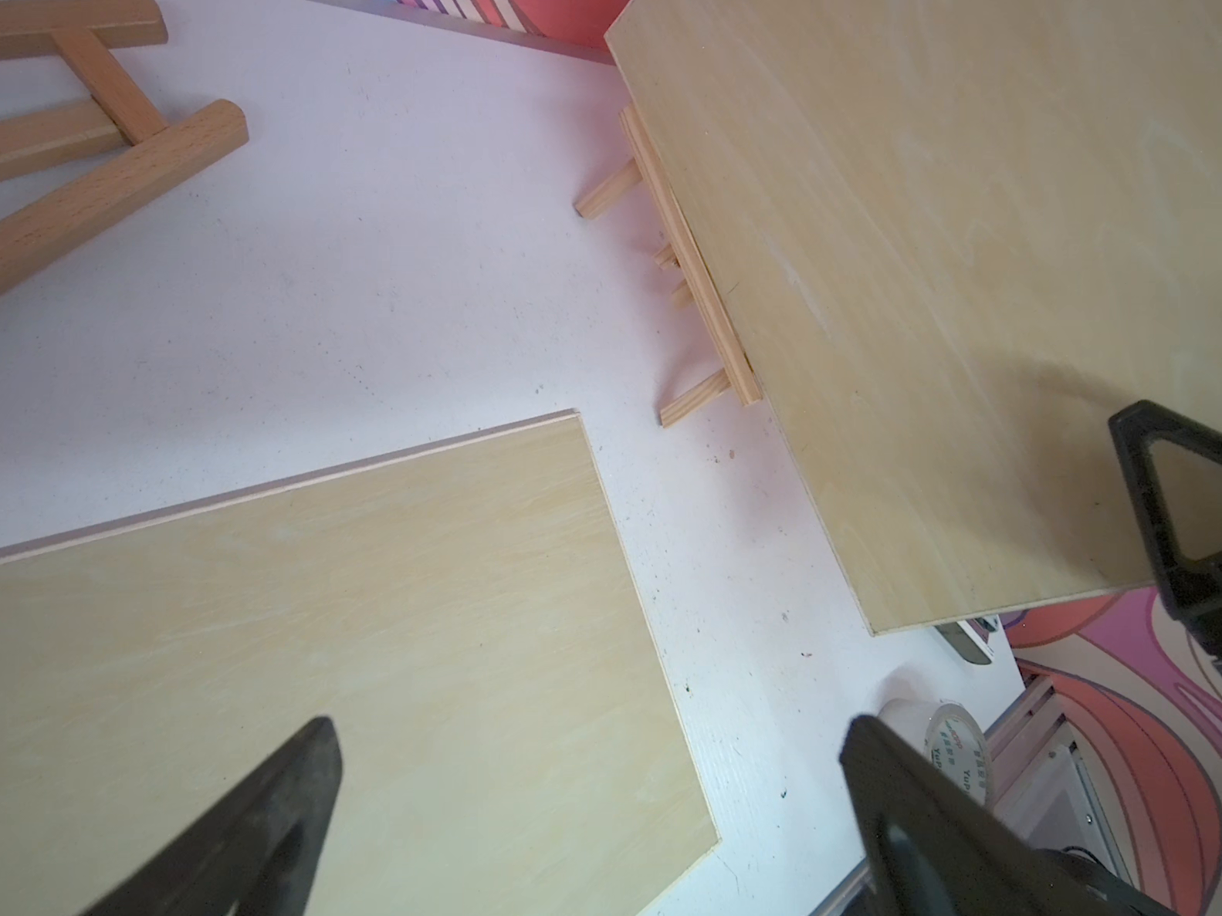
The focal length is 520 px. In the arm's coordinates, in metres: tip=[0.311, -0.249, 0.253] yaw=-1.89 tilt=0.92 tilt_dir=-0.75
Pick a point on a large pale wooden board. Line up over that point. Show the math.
Large pale wooden board: pixel (75, 685)
Where the gripper would land: (389, 680)
Offset right in the image ≈ -0.134 m
Offset up in the image ≈ 0.002 m
Image right, in the arm's axes = (cos(yaw), sin(yaw)) = (cos(-1.89), sin(-1.89)) = (-0.314, -0.949)
Image up, in the arm's axes = (-sin(yaw), cos(yaw)) = (0.949, -0.314)
Move = offset right · image right + offset up · image up = -0.134 · (-0.314, -0.949) + 0.002 · (0.949, -0.314) = (0.044, 0.127) m
New position = tip + move = (0.311, -0.249) + (0.044, 0.127) = (0.355, -0.122) m
Distance to move = √(0.044² + 0.127²) = 0.134 m
Lined up before moving (within 0.02 m)? 0.134 ≥ 0.02, so no
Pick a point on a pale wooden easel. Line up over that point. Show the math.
Pale wooden easel: pixel (749, 390)
Where the gripper would land: (389, 680)
Offset right in the image ≈ 0.213 m
Offset up in the image ≈ 0.180 m
Image right, in the arm's axes = (cos(yaw), sin(yaw)) = (cos(-1.89), sin(-1.89)) = (-0.314, -0.949)
Image up, in the arm's axes = (-sin(yaw), cos(yaw)) = (0.949, -0.314)
Move = offset right · image right + offset up · image up = 0.213 · (-0.314, -0.949) + 0.180 · (0.949, -0.314) = (0.104, -0.259) m
New position = tip + move = (0.311, -0.249) + (0.104, -0.259) = (0.415, -0.508) m
Distance to move = √(0.104² + (-0.259)²) = 0.279 m
Lined up before moving (within 0.02 m)? 0.279 ≥ 0.02, so no
